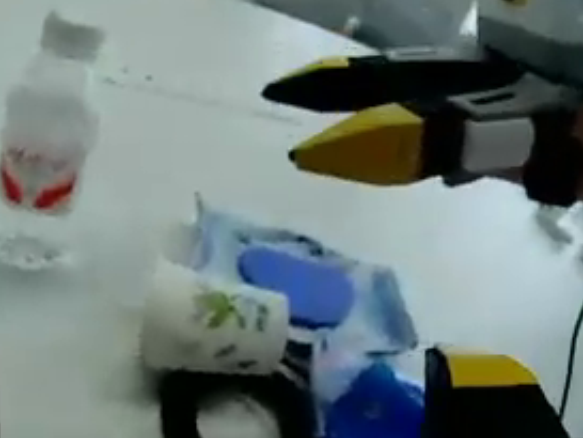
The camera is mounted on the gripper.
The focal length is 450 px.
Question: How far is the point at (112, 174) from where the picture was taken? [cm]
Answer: Roughly 38.2 cm from the viewpoint.

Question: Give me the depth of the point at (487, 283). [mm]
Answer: I'd estimate 586 mm.

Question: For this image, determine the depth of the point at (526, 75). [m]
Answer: It's about 0.193 m away.

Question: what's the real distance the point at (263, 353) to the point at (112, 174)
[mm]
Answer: Roughly 228 mm.

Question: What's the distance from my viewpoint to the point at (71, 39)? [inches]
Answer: 7.2 in.

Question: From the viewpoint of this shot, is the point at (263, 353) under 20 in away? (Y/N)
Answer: Y

